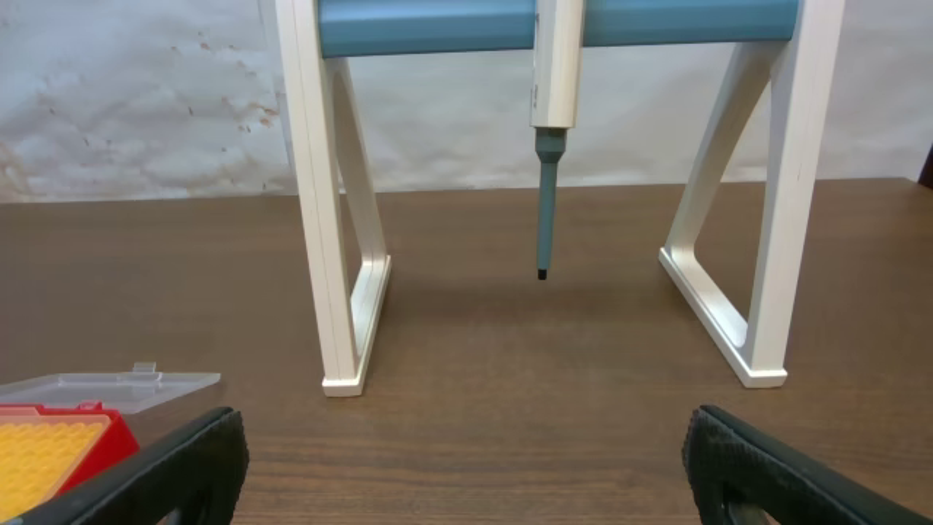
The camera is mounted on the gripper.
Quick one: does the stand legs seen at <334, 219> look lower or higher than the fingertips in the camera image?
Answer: Higher.
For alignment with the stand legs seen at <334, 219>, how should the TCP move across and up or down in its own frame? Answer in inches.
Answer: 3.2 in to the left; 1.5 in down.
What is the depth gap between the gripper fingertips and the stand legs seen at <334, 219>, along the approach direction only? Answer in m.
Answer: 0.192 m.
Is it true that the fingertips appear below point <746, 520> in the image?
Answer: No.
